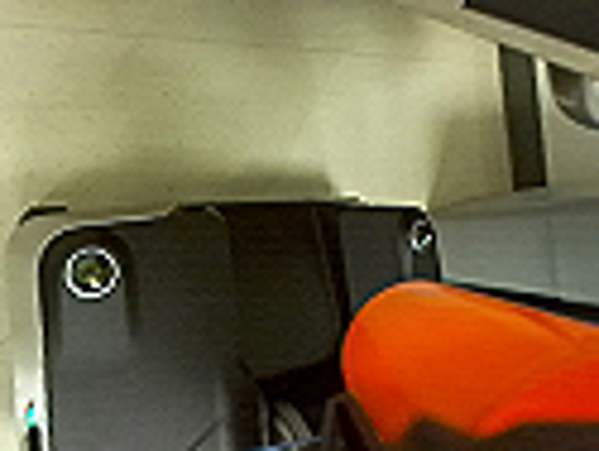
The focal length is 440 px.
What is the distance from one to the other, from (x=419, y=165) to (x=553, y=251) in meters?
0.399

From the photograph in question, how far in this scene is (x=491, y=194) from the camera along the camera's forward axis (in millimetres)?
1358

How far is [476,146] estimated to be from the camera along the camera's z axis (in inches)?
53.28

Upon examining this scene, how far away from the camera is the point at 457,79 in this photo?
130.5 cm

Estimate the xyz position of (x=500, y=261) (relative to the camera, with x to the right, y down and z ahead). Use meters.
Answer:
(0.480, 0.086, 1.059)

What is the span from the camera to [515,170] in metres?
1.454

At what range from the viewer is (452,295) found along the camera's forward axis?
16.9 centimetres

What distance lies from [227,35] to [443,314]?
86.0cm

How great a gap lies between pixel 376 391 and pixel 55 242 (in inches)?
16.42

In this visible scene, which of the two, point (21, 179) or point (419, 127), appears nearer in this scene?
point (21, 179)

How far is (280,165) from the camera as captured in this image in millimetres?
946

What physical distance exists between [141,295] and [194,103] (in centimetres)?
47.0

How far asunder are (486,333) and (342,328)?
0.551 m

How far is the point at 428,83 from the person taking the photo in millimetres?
1231

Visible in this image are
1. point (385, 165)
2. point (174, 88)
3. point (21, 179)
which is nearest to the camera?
point (21, 179)

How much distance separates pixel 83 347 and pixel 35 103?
446 millimetres

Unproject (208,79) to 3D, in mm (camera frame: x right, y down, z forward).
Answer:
(-181, -290, 856)

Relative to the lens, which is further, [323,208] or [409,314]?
[323,208]

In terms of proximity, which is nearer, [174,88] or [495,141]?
[174,88]

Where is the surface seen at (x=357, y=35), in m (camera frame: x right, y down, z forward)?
(0.141, -0.467, 1.077)

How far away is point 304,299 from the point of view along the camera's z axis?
65.6 centimetres

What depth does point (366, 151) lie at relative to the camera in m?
1.091

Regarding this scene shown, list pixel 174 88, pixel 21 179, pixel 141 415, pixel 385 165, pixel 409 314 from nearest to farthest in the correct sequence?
pixel 409 314 < pixel 141 415 < pixel 21 179 < pixel 174 88 < pixel 385 165
